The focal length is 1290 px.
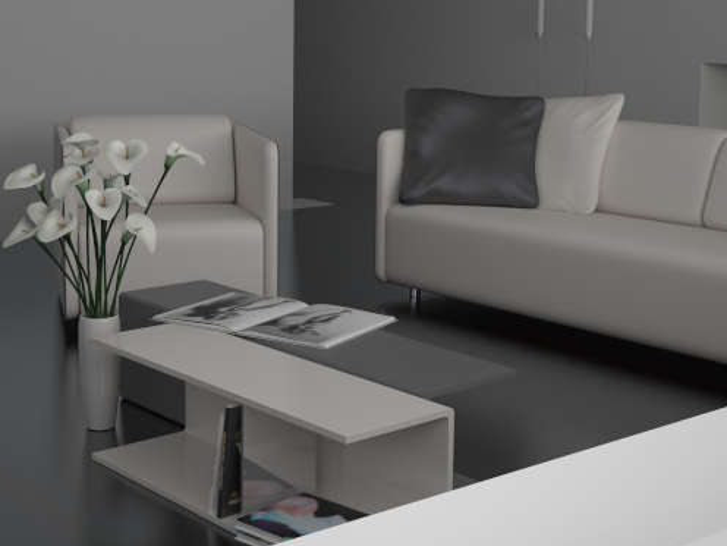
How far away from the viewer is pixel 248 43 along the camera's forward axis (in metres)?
6.97

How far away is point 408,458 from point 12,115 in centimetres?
398

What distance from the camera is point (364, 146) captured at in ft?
29.5

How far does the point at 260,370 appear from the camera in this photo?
2.95 metres

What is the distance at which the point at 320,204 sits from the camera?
24.7 ft

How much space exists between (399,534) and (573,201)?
437 centimetres

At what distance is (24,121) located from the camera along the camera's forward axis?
20.4 ft

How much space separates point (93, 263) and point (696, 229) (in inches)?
83.6

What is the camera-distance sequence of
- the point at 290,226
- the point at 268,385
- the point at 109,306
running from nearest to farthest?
the point at 268,385 → the point at 109,306 → the point at 290,226

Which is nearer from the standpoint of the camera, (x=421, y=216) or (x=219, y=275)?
(x=219, y=275)

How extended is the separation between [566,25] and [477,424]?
435 cm

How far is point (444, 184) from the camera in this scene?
4982 millimetres

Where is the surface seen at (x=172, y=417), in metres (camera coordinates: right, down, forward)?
(-0.53, 0.39, 3.57)

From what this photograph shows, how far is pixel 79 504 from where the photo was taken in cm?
299

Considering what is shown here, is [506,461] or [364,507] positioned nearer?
[364,507]

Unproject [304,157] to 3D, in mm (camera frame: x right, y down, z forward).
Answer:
(-442, -857, 9537)

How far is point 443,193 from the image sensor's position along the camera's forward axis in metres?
4.98

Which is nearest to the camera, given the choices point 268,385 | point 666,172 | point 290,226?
point 268,385

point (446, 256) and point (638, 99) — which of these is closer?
point (446, 256)

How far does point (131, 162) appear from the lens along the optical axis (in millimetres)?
3192

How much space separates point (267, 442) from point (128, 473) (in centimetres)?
46

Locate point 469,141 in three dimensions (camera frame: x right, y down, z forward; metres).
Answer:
(0.42, -0.51, 5.03)

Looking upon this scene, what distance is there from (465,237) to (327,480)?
1882 millimetres
